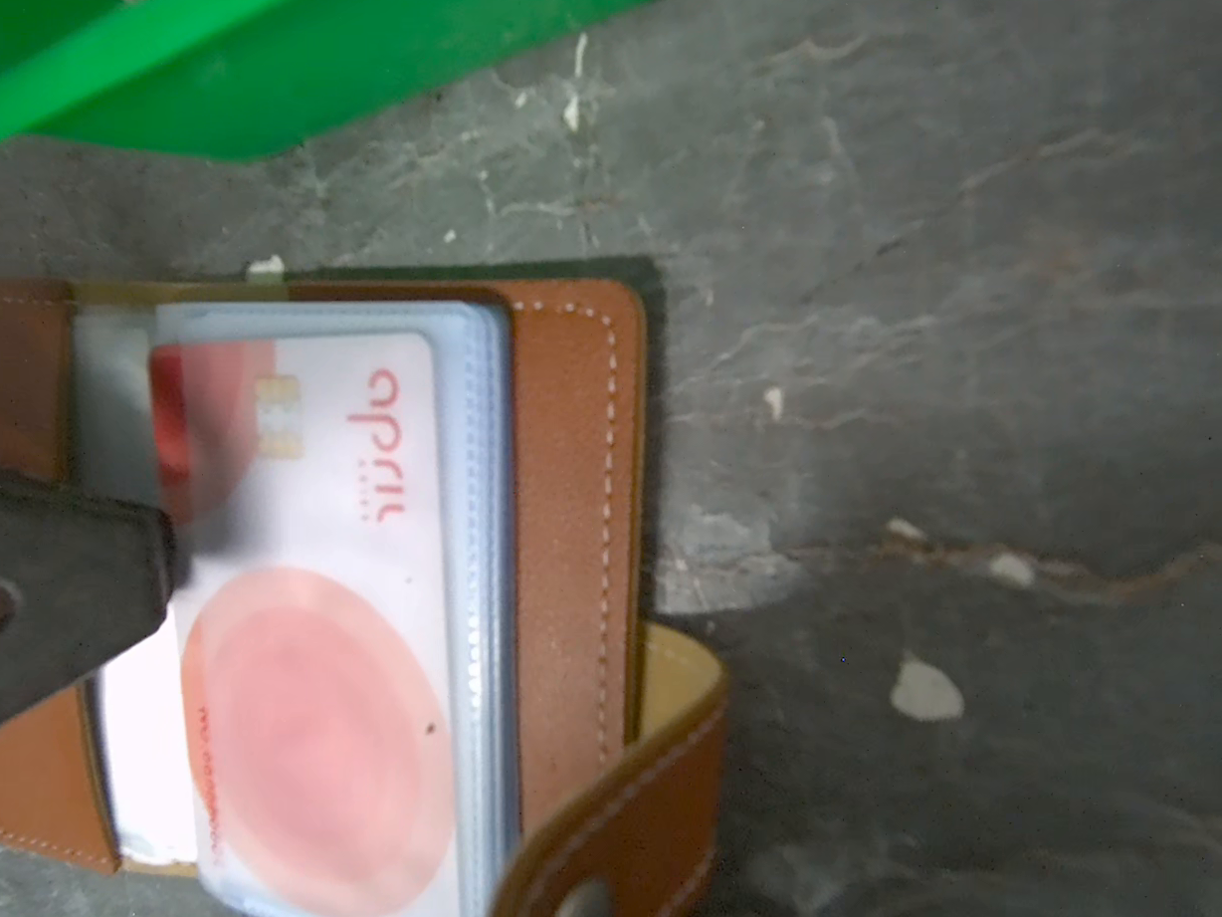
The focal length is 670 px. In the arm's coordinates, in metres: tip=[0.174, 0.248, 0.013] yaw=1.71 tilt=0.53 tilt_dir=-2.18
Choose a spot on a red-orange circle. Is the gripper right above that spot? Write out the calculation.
Red-orange circle: pixel (313, 713)
Where the gripper would land: (617, 837)
Error right in the image ≈ -0.044 m
Error up in the image ≈ 0.015 m
Image right, in the arm's axes = (cos(yaw), sin(yaw)) = (cos(1.71), sin(1.71)) = (-0.139, 0.990)
Image up, in the arm's axes = (-sin(yaw), cos(yaw)) = (-0.990, -0.139)
Move = error right × image right + error up × image up = -0.044 × (-0.139, 0.990) + 0.015 × (-0.990, -0.139) = (-0.009, -0.046) m
New position = tip + move = (0.174, 0.248) + (-0.009, -0.046) = (0.165, 0.202) m
Distance to move = √((-0.009)² + (-0.046)²) = 0.047 m
Lined up (within 0.02 m)? 0.047 ≥ 0.02, so no
